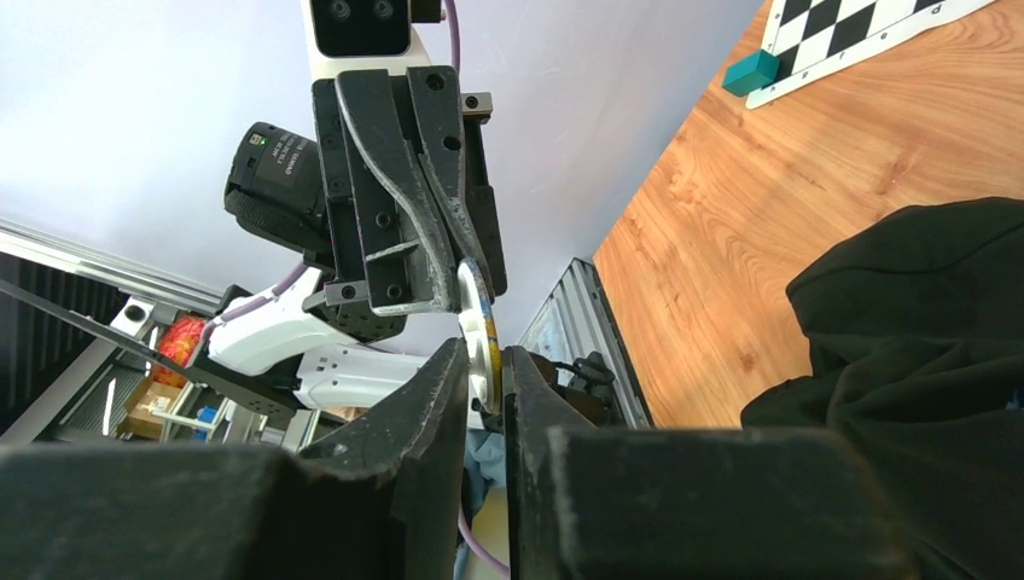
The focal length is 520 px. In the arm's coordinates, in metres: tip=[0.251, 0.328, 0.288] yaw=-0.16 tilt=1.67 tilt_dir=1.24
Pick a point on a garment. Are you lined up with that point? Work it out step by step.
Garment: at (908, 301)
Where the gripper would land if it went straight down: right of the image
Offset right in the image ≈ 0.045 m, after correcting for the viewing angle (in raw pixels, the point is left of the landing spot)
Offset up in the image ≈ 0.095 m
Image right, in the arm's axes = (cos(yaw), sin(yaw)) = (cos(-0.16), sin(-0.16)) = (0.987, -0.159)
Image up, in the arm's axes = (-sin(yaw), cos(yaw)) = (0.159, 0.987)
Move = offset right · image right + offset up · image up = 0.045 · (0.987, -0.159) + 0.095 · (0.159, 0.987) = (0.060, 0.087) m
Target = tip + move = (0.251, 0.328) + (0.060, 0.087) = (0.311, 0.415) m
Length of the move = √(0.060² + 0.087²) = 0.106 m
Lined up (within 0.02 m)? 0.106 ≥ 0.02, so no
